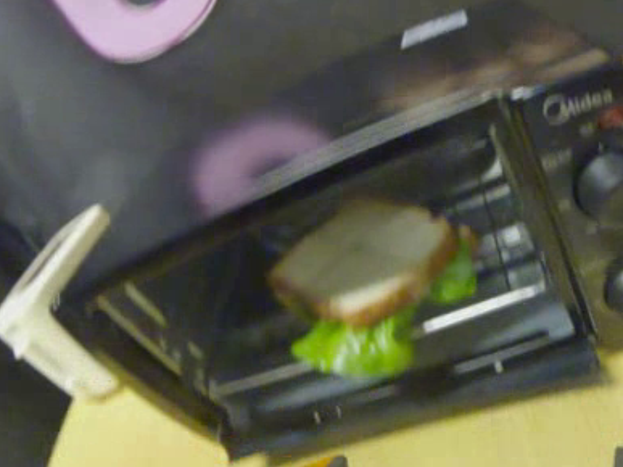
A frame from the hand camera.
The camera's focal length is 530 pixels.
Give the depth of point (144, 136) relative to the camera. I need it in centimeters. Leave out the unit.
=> 82.1
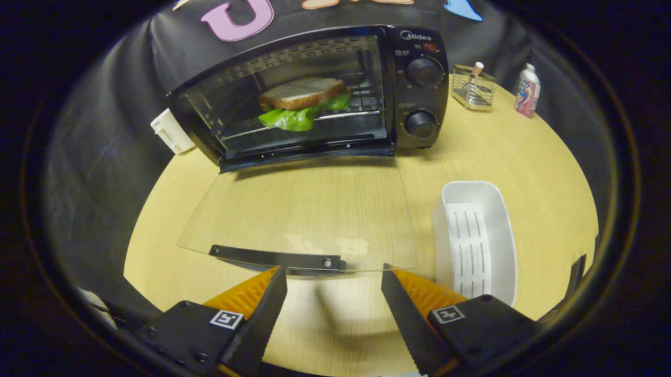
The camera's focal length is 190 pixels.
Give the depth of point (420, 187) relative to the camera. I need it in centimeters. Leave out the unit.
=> 23.0
